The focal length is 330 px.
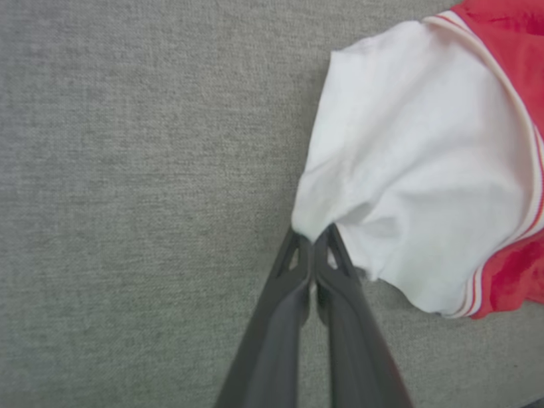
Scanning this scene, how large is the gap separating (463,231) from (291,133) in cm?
7.9

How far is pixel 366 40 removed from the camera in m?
0.129

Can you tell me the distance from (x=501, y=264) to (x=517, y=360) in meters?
0.058

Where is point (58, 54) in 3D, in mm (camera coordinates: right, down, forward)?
(-74, -52, 116)

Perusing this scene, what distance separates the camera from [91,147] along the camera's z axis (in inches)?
4.56

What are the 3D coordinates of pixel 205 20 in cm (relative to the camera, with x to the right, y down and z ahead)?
(-2.6, -7.2, 12.9)

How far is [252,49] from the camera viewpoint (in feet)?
0.432

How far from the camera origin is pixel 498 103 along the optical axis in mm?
123

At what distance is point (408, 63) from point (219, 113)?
80mm

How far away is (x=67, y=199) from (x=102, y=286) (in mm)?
31

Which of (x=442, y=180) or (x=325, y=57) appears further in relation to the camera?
(x=325, y=57)

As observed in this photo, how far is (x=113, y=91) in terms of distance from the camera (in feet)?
0.390

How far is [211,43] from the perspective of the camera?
0.128 metres

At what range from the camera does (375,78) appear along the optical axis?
0.414 ft

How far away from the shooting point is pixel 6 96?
11.2 centimetres

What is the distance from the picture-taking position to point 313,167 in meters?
0.116

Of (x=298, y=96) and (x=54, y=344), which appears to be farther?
(x=298, y=96)

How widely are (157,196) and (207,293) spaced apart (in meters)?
0.040

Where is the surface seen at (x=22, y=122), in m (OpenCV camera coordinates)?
(-0.082, -0.027, 0.112)

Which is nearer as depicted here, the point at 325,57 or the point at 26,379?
the point at 26,379

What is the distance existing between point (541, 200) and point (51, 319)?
18.0 centimetres
